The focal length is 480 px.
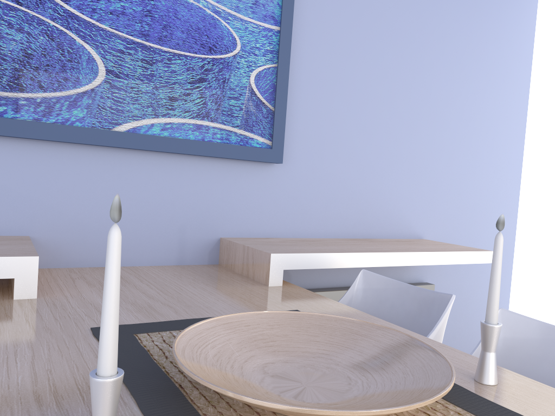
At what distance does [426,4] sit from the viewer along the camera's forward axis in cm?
268

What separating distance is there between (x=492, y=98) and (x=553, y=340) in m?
2.15

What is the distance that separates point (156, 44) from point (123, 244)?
2.63 ft

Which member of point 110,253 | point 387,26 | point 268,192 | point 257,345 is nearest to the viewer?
point 110,253

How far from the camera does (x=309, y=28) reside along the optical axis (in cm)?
231

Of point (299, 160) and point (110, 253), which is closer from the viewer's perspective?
point (110, 253)

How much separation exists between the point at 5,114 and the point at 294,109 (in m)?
1.21

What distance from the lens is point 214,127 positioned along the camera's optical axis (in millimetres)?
2031

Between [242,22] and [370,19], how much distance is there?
0.79 metres

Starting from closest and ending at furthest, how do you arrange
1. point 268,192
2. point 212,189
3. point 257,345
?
point 257,345 < point 212,189 < point 268,192

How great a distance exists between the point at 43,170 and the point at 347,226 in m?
1.46

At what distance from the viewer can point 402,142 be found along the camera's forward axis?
2676 millimetres

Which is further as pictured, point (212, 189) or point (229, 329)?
point (212, 189)

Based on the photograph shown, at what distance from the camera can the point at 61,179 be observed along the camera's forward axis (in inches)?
71.2

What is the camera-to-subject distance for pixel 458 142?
2905 millimetres

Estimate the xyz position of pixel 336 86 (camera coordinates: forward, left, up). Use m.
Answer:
(2.42, -0.30, 0.61)

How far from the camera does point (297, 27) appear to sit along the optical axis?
7.47 ft

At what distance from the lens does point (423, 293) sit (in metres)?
1.66

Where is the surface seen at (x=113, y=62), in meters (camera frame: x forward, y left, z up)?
(1.80, 0.62, 0.55)

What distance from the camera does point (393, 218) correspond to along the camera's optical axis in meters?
2.68

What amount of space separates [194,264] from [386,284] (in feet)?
2.73

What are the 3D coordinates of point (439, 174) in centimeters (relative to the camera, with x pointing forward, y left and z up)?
(284, -96, 20)

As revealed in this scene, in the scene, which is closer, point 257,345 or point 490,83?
point 257,345
